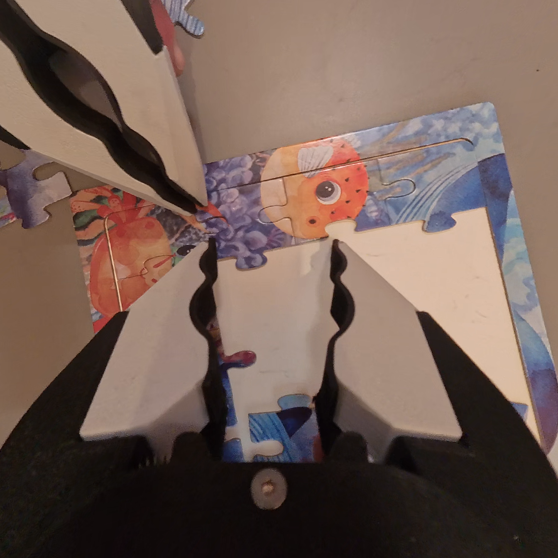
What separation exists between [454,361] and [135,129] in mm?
126

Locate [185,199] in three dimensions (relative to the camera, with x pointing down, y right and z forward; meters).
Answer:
(-0.038, -0.045, 0.146)

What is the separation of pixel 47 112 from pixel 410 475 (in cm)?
14.3

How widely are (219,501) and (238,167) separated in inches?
5.61

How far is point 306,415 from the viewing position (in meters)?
0.154

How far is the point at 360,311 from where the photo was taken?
0.092 meters

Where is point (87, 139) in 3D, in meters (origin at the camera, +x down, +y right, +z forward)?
(-0.051, -0.070, 0.111)

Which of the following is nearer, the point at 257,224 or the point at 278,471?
the point at 278,471

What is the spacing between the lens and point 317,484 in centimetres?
5.1

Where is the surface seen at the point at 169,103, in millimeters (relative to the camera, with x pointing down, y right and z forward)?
(-62, -39, 108)

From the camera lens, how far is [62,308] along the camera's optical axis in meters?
0.158

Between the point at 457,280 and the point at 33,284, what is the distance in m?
0.215

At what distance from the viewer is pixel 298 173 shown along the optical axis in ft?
0.514

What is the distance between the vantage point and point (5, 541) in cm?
4.6

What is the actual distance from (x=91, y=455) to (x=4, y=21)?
12.3cm

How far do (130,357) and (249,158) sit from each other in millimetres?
117

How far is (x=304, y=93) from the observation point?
0.157 m

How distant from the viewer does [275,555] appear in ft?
0.142

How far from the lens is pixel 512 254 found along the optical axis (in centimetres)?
15.3
